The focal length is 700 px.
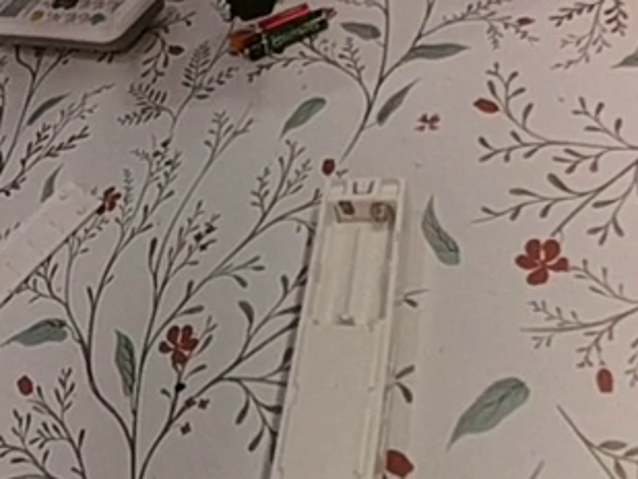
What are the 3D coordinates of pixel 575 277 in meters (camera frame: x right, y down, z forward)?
(0.087, 0.012, 0.228)

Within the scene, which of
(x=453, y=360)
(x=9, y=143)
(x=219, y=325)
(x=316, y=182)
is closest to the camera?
(x=453, y=360)

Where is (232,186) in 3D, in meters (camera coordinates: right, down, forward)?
(-0.036, -0.022, 0.288)

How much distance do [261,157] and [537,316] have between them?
134 millimetres

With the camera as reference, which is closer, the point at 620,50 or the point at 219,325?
the point at 219,325

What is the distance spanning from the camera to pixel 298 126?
0.986ft

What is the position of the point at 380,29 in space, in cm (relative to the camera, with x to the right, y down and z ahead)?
(3.0, -10.1, 32.8)

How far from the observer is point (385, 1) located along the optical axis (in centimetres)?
34.3

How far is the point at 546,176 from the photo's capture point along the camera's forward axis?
255 mm

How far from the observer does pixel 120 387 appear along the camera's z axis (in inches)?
9.58

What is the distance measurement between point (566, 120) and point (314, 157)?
0.103 m

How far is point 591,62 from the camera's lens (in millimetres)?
286

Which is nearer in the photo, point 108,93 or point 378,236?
point 378,236

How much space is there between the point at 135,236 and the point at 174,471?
10.6 cm

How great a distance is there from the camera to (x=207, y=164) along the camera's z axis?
30.0 centimetres

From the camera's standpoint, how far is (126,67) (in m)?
0.362

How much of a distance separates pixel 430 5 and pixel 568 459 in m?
0.229

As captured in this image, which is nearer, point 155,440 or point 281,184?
point 155,440

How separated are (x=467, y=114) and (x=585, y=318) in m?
0.104

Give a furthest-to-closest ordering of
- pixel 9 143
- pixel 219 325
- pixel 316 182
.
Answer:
pixel 9 143, pixel 316 182, pixel 219 325

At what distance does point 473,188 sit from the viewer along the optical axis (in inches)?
10.21

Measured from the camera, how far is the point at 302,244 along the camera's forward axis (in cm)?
26.2

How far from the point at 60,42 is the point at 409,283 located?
0.827 feet
